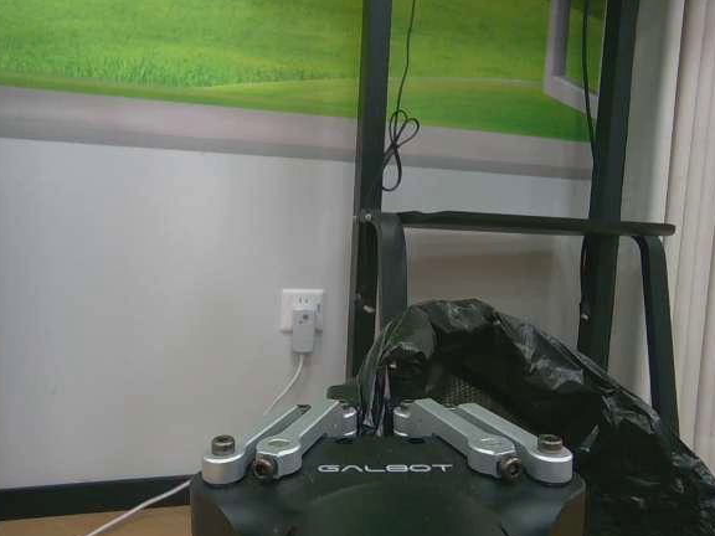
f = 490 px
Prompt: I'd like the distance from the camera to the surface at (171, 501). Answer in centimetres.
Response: 92.0 cm

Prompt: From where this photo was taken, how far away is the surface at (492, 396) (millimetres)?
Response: 295 mm

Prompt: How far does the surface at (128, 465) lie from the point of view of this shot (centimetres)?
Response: 90.8 cm

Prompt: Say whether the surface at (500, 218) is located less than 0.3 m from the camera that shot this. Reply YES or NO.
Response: NO

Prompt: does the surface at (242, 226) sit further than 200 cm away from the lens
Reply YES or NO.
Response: NO

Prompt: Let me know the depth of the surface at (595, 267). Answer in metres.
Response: 1.017 m

